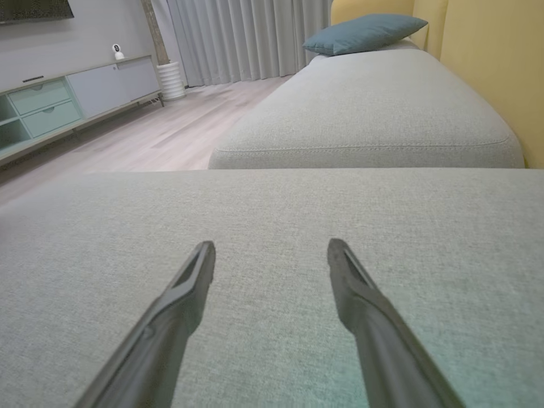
**Question:** I need to know: is the spot at pixel (447,313) over 9.8 cm from the camera?
**Answer:** yep

**Question:** how far between the spot at pixel (75,252) and the spot at pixel (8,26)
Use centimetres. Just the number.
**Answer:** 272.9

**Question:** What's the distance from my viewpoint to the spot at pixel (75,252) in centimetres? Just the number.
**Answer:** 23.8

**Question:** Depth of the spot at pixel (521,76) from the viewer in centimetres? Just the number.
**Answer:** 49.1

**Question:** The spot at pixel (389,18) or the spot at pixel (268,70), which one's closer?
**Answer:** spot at pixel (389,18)

**Question:** Looking at this photo, what's the depth of the spot at pixel (8,26) in centimetres? Just the number.
**Answer:** 193.4

**Question:** How long would a straight line from the spot at pixel (268,70) to the spot at pixel (447,313) be in centimetres? Just the number.
**Answer:** 384.2

**Question:** Compute the depth of the spot at pixel (242,236) in camera coordinates. Use centimetres. Just the number.
**Answer:** 21.7

